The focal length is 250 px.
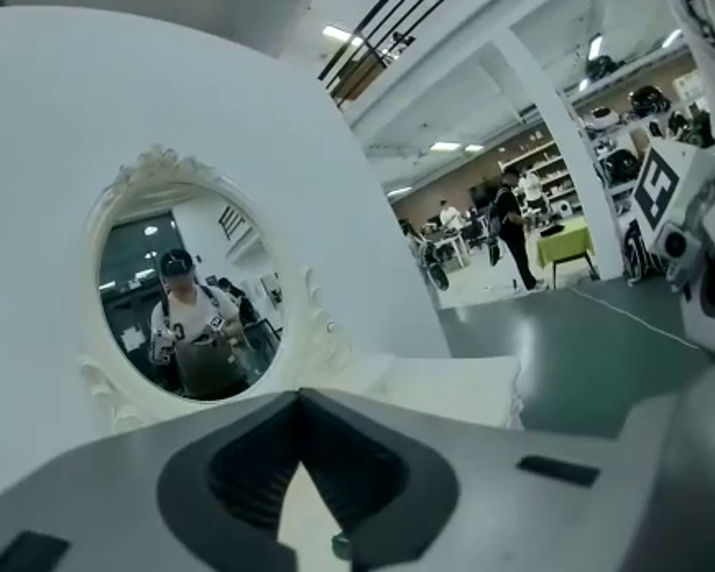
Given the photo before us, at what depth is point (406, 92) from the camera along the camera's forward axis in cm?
240.6

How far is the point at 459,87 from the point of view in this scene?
9.113 ft

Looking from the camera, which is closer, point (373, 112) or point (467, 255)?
point (373, 112)

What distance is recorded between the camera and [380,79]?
241.9 cm

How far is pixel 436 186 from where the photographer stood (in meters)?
6.325

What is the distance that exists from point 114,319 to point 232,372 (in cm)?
30.7

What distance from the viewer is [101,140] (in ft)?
1.115

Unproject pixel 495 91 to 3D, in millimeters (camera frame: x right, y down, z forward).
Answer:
(2297, -2878, 3120)

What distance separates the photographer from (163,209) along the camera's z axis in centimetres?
47.3

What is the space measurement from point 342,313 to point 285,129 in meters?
0.698

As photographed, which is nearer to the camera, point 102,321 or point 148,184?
point 102,321

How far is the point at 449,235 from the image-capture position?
582.3 cm

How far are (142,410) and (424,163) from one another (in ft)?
20.395

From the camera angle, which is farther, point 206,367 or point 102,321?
point 206,367

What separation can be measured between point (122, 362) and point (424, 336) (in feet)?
3.483

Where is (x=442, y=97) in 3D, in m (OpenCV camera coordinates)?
(1.305, -2.521, 2.930)

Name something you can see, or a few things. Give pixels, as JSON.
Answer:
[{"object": "oval mirror", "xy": [189, 299]}]

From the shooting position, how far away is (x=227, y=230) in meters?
0.595
